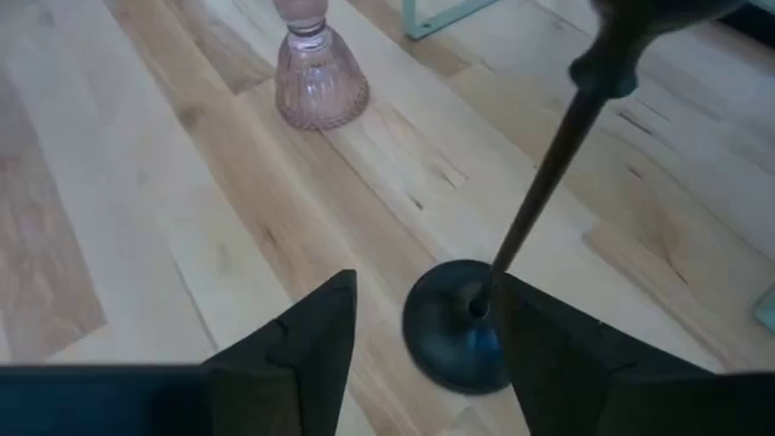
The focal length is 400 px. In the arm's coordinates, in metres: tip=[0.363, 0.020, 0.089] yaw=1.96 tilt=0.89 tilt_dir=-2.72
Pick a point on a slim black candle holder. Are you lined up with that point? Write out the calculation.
Slim black candle holder: pixel (466, 326)
Where the gripper would land if lowered vertically: (420, 359)
Gap right in the image ≈ 0.024 m
Gap up in the image ≈ 0.015 m
Image right, in the arm's axes = (cos(yaw), sin(yaw)) = (cos(1.96), sin(1.96)) = (-0.379, 0.925)
Image up, in the arm's axes = (-sin(yaw), cos(yaw)) = (-0.925, -0.379)
Move = gap right · image right + gap up · image up = 0.024 · (-0.379, 0.925) + 0.015 · (-0.925, -0.379) = (-0.023, 0.017) m
Target = tip + move = (0.363, 0.020) + (-0.023, 0.017) = (0.340, 0.037) m
Distance to move = √((-0.023)² + 0.017²) = 0.029 m
Lined up (within 0.02 m)? 0.029 ≥ 0.02, so no
